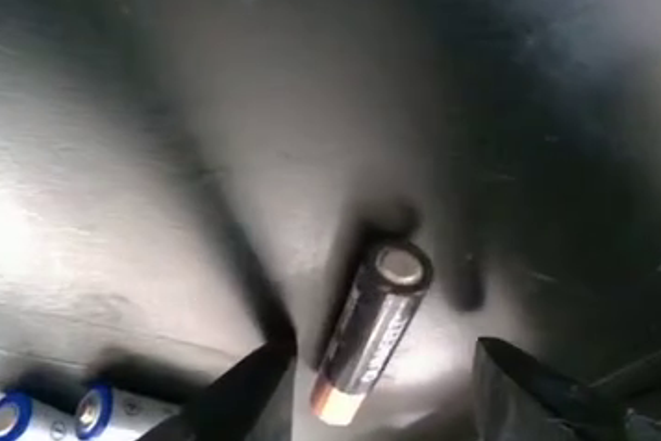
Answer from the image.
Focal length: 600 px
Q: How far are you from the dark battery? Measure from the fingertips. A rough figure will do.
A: About 2 cm.
